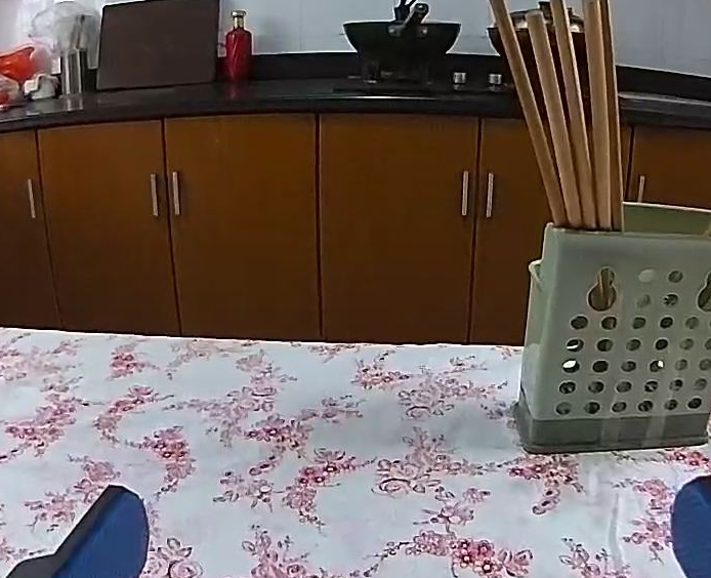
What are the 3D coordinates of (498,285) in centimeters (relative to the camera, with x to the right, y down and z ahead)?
(35.0, -1.0, 152.8)

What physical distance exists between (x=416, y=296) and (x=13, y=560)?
133.2cm

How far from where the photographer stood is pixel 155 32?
71.88 inches

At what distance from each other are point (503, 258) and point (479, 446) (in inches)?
46.37

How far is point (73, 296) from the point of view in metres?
1.608

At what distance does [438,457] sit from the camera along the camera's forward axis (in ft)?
1.181

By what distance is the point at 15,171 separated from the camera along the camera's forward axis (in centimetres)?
149.3

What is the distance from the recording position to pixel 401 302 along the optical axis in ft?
5.115

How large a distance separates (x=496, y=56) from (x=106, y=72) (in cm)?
122.2

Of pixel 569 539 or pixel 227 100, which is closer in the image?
pixel 569 539

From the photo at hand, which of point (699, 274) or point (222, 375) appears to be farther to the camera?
point (222, 375)

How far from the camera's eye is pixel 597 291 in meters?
0.320

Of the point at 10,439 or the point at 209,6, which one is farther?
the point at 209,6

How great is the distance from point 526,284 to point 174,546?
4.409 feet

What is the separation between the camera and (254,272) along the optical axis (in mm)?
1551

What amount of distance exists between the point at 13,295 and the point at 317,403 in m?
1.543

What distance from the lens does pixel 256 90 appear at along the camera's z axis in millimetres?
1587

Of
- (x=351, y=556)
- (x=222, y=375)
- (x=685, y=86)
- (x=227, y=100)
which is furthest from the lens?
(x=685, y=86)

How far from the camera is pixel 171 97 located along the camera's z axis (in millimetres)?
1516

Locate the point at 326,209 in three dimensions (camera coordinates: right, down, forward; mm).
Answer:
(-70, -187, 1486)

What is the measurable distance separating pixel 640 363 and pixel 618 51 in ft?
5.911

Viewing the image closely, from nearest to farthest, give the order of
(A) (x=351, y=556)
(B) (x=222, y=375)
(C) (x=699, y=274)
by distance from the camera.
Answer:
(A) (x=351, y=556) → (C) (x=699, y=274) → (B) (x=222, y=375)

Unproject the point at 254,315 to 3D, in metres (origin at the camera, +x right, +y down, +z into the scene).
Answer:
(-0.257, 0.065, 1.595)
